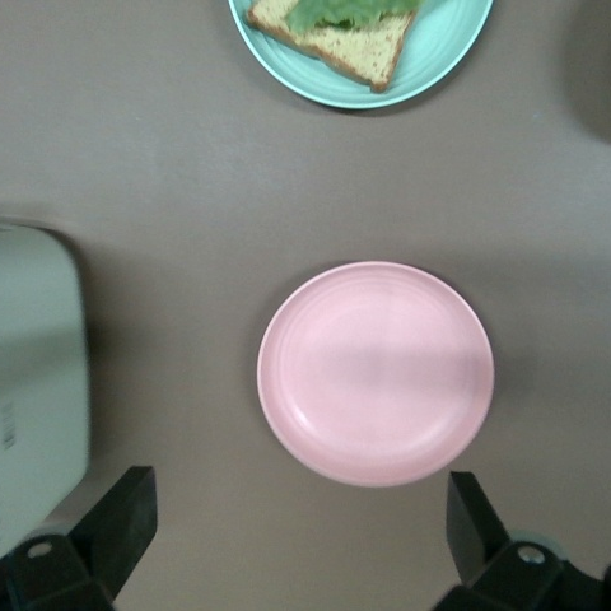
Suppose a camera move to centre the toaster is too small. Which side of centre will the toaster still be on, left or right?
Left.
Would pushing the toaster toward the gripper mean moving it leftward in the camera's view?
No.
